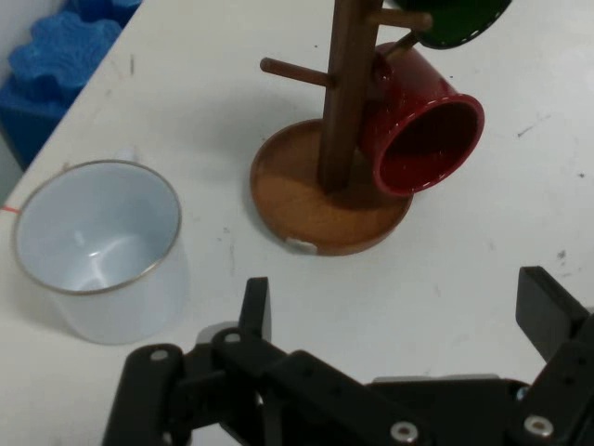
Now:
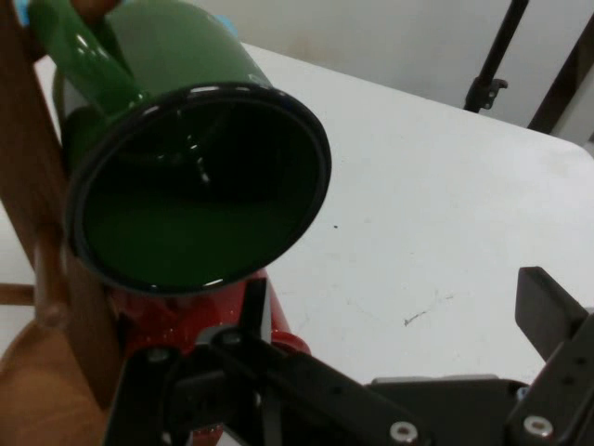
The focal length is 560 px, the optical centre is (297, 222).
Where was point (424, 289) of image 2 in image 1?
[528, 113]
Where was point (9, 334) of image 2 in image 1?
[240, 160]
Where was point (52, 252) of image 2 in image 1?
[387, 13]
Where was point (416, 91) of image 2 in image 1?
out of view
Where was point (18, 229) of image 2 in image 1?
[352, 11]
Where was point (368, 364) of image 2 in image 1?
[496, 163]
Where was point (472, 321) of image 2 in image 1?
[568, 130]
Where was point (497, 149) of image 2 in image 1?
[565, 11]
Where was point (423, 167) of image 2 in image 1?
[510, 29]
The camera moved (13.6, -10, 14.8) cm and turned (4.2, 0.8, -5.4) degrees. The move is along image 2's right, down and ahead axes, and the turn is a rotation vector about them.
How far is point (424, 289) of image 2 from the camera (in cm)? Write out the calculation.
Match in image 1: (528, 113)
Lens distortion: small
Without the rotation = (528, 113) rotated by (-4.2, -0.8, 5.4) degrees = (524, 177)
Shift in y = 177 − 289 = -112 px
Pixels from centre = 177 − 222 = -45 px
Depth = (focal length × move down − pixels from centre × move ahead) / shift = (560 × (-10) − (-45) × 14.8) / (-112) = (-5600 − (-666)) / (-112) = -4934 / (-112) = 44.1 cm
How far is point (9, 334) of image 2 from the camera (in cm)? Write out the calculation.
Match in image 1: (240, 160)
Lens distortion: small
Without the rotation = (240, 160) rotated by (-4.2, -0.8, 5.4) degrees = (237, 196)
Shift in x = 237 − 9 = 228 px
Pixels from centre = 237 − 297 = -60 px
Depth = (focal length × move right − pixels from centre × move ahead) / shift = (560 × 13.6 − (-60) × 14.8) / 228 = (7616 − (-888)) / 228 = 8504 / 228 = 37.3 cm
